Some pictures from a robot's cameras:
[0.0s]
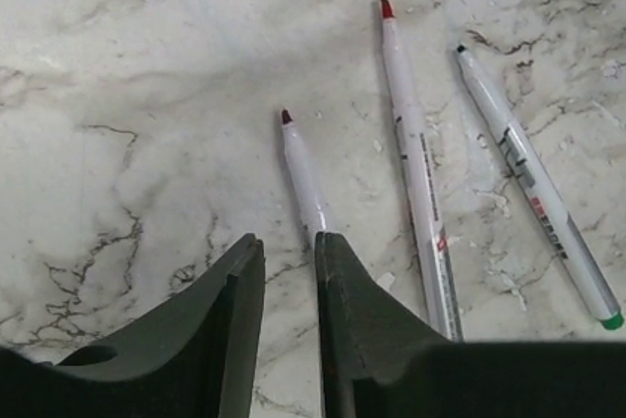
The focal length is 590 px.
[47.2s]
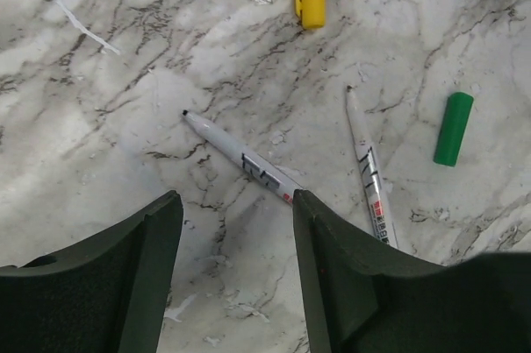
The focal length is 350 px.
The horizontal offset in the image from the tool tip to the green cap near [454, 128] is 122 millimeters to the right.
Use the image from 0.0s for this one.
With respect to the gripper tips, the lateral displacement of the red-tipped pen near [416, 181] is 41 millimeters to the right.
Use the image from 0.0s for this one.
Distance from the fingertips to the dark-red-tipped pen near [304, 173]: 45 millimeters.
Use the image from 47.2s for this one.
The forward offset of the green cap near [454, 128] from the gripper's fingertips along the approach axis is 53 millimeters.
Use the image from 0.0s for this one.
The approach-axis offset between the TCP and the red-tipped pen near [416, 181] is 42 millimeters.
